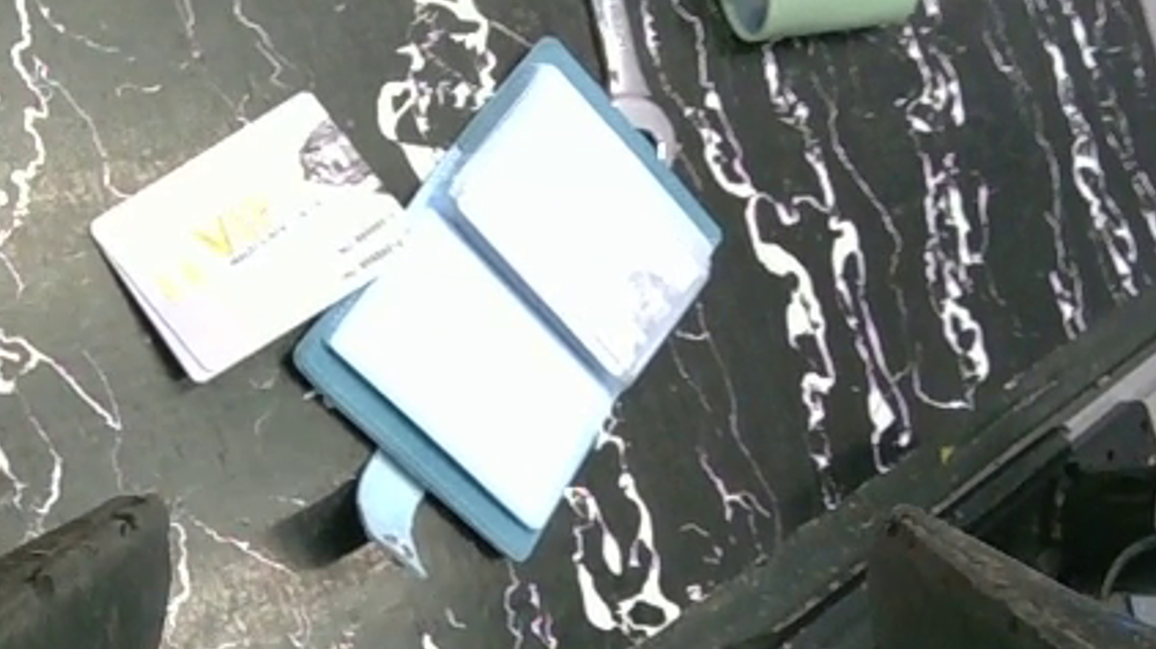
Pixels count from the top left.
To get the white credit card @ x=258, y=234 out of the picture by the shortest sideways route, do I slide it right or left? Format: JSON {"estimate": "left"}
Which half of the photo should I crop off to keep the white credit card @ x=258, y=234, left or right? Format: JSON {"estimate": "right"}
